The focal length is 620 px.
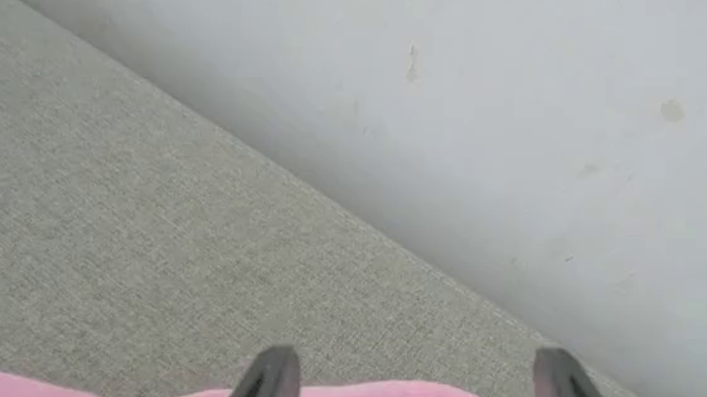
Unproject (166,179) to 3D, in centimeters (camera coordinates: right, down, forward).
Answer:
(-8.0, -0.7, 28.3)

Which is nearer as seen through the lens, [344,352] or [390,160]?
[344,352]

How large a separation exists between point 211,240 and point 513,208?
163 mm

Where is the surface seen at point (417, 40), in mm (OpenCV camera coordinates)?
(31, -75, 311)

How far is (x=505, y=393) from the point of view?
229mm

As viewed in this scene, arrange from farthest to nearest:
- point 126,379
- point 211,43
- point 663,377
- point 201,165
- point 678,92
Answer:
point 211,43
point 663,377
point 201,165
point 678,92
point 126,379

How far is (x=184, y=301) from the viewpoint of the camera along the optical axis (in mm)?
234

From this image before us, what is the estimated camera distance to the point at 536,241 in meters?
0.340

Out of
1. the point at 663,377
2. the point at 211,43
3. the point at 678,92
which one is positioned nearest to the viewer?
the point at 678,92

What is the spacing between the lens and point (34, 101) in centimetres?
30.4

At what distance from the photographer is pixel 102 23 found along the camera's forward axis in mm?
466

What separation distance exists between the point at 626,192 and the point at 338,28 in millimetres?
167

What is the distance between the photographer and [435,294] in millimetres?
260

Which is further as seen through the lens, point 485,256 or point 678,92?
point 485,256

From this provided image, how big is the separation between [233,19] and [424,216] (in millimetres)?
158

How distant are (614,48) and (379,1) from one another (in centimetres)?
11.4

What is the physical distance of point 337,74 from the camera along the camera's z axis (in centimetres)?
35.8

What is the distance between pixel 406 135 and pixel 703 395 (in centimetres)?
22.7

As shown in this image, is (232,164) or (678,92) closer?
(678,92)

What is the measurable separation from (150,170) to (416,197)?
156 millimetres

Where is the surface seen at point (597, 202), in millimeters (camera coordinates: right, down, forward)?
(120, 1, 299)

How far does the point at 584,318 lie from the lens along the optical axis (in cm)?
35.2

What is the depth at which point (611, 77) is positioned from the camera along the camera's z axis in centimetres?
26.0
